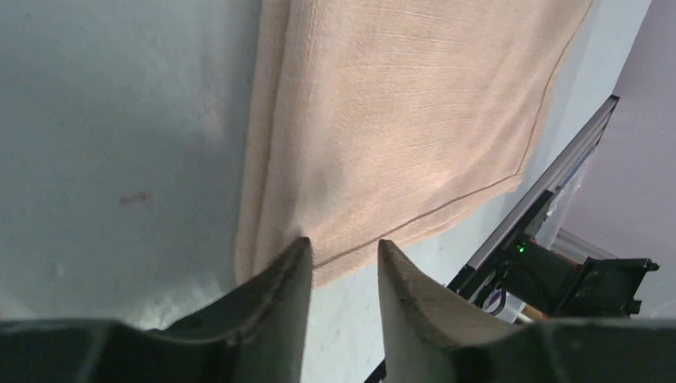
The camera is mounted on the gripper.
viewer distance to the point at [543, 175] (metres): 0.455
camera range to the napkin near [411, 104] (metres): 0.162
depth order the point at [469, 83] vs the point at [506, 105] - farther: point at [506, 105]
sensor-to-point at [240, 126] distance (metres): 0.108
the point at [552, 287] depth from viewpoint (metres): 0.394
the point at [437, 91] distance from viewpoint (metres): 0.172
